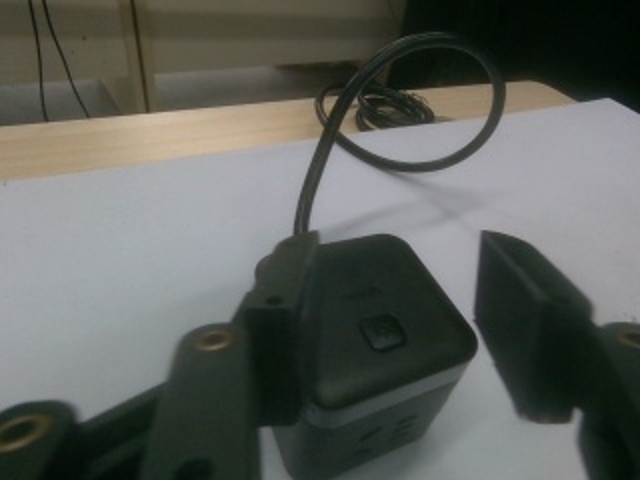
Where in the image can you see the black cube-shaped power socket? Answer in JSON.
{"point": [375, 331]}
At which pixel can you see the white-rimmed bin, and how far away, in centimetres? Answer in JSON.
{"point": null, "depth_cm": null}
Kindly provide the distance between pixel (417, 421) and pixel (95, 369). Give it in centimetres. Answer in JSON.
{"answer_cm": 12.3}
